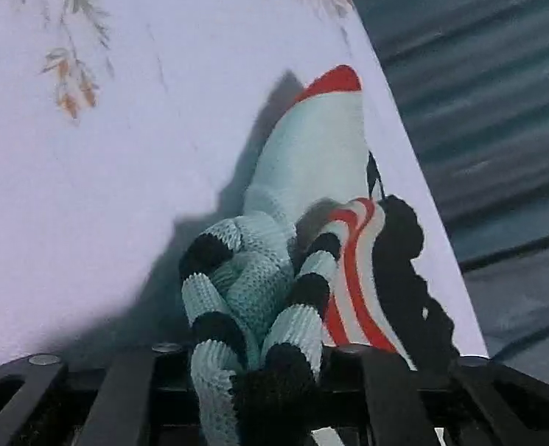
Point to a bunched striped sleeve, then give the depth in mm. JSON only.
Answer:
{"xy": [259, 285], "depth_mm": 122}

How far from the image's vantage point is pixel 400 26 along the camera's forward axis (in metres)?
1.438

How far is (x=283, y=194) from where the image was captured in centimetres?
16.1

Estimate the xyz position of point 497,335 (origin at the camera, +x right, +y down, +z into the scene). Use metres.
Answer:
(0.706, 0.365, 1.623)

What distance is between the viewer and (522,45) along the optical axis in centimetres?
136.6

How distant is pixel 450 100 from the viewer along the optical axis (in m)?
1.470

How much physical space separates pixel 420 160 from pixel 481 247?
0.324 m

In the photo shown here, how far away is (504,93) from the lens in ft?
4.673

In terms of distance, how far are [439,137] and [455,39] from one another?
285 millimetres

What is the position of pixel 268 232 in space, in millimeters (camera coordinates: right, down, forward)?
(-1, 2, 138)

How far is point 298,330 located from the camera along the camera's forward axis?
0.343 feet

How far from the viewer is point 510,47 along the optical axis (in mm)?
1376

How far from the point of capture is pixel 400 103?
59.35 inches
